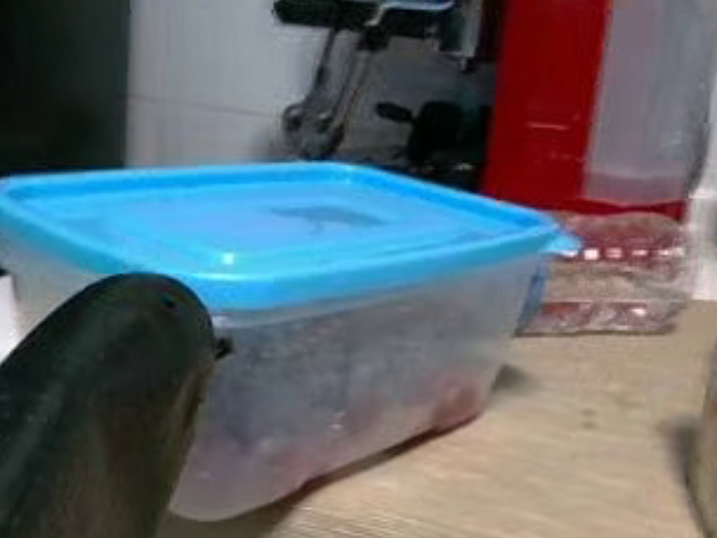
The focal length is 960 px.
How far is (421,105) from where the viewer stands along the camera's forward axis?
790 millimetres

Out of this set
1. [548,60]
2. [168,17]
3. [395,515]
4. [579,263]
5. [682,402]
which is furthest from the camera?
[168,17]

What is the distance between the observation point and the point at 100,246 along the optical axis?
242mm

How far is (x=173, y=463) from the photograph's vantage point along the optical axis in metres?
0.094

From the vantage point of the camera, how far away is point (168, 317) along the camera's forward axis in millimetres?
90

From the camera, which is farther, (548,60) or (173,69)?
(173,69)

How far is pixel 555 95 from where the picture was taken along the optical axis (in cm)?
57.2

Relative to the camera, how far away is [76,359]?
0.075 meters

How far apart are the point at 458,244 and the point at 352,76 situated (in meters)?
0.379

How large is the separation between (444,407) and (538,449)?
0.130ft

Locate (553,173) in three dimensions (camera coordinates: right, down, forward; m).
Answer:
(0.121, -0.060, 0.583)

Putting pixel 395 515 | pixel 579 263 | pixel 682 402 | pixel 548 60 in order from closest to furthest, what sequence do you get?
pixel 395 515
pixel 682 402
pixel 579 263
pixel 548 60

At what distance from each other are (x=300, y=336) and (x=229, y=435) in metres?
0.033

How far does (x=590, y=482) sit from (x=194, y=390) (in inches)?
9.68

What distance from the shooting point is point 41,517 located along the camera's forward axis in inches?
2.46

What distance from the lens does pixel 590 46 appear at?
56.0cm

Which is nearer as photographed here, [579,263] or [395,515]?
[395,515]

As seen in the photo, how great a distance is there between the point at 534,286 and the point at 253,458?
0.131m

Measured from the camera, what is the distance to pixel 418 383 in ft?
1.002

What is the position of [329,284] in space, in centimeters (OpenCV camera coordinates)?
(-0.7, 0.4, 24.5)

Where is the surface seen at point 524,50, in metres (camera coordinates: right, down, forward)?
(0.101, -0.132, 0.571)

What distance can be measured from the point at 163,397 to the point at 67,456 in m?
0.020
